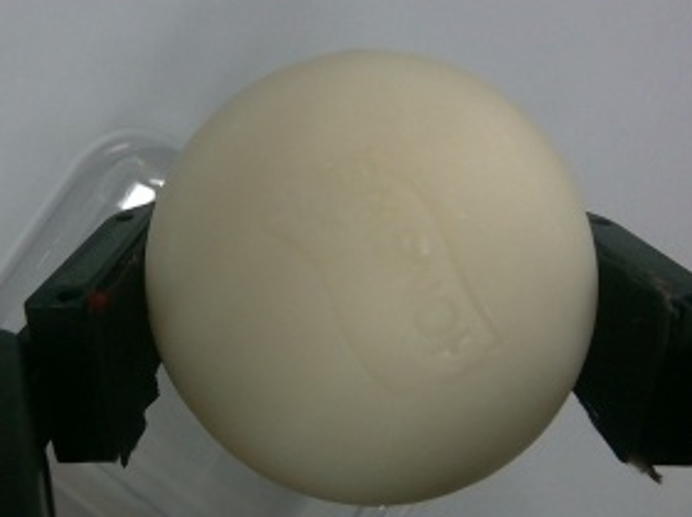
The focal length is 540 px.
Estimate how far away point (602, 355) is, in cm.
8.0
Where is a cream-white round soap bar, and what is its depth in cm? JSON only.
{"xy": [373, 257], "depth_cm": 6.9}
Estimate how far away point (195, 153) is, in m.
0.08
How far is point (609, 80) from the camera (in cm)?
16.7
